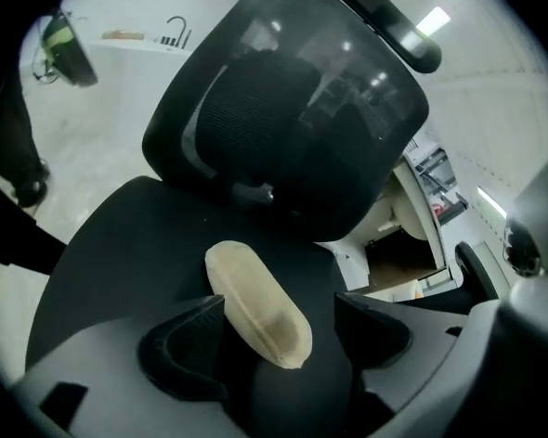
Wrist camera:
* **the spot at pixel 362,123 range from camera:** 237 mm
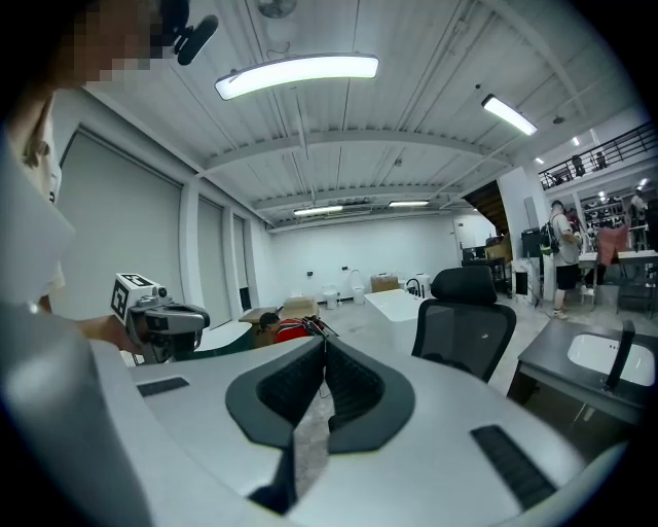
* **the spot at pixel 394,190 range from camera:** 3403 mm
